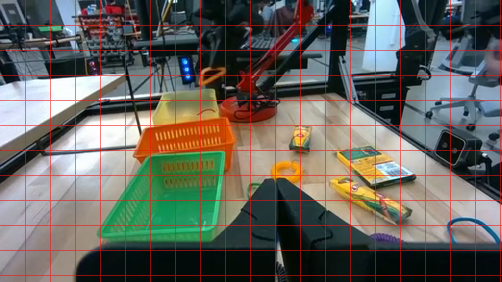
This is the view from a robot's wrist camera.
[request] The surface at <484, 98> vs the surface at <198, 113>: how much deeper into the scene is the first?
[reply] 186.6 centimeters
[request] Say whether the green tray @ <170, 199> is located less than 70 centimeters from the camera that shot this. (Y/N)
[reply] Y
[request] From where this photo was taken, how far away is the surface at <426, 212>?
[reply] 31.3 centimeters
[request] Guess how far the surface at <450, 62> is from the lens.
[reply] 240.9 centimeters
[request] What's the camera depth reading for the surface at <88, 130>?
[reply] 60.5 centimeters
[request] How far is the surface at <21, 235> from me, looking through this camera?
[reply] 31.6 centimeters
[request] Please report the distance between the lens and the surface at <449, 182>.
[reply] 36.1 centimeters
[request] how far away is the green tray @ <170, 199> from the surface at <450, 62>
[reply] 299.4 centimeters
